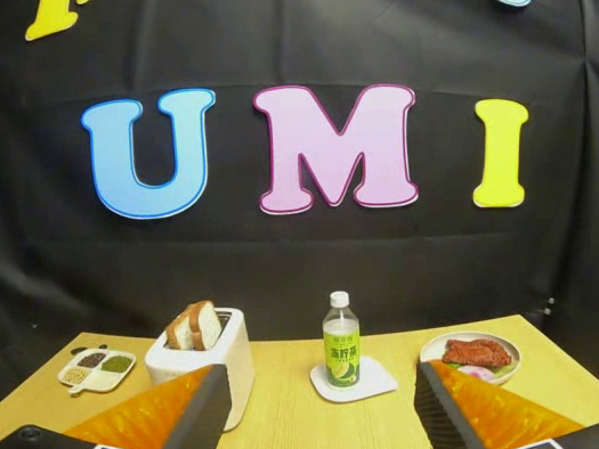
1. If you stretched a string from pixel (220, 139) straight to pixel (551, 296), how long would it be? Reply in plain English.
955 millimetres
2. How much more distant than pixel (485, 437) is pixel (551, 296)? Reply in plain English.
Approximately 756 millimetres.
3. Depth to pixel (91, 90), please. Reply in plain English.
723 millimetres or so.
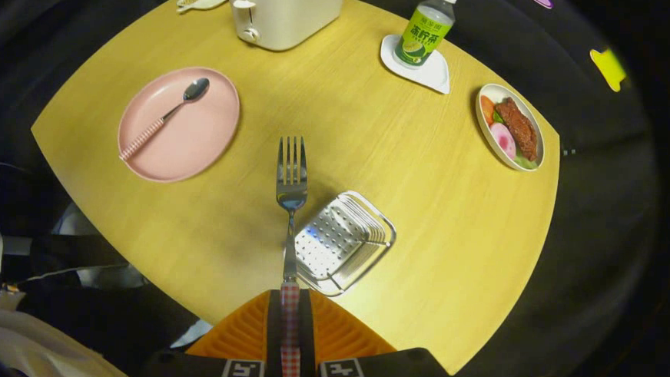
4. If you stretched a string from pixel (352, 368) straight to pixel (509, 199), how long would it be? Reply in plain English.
444 millimetres
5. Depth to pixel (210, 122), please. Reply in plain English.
316 millimetres or so.
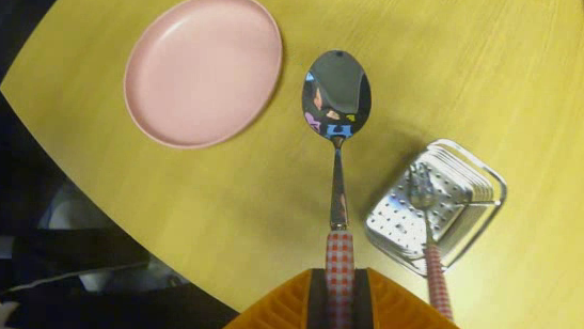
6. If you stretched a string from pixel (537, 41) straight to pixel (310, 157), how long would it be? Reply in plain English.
305 millimetres
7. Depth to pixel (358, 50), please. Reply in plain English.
353 millimetres or so.
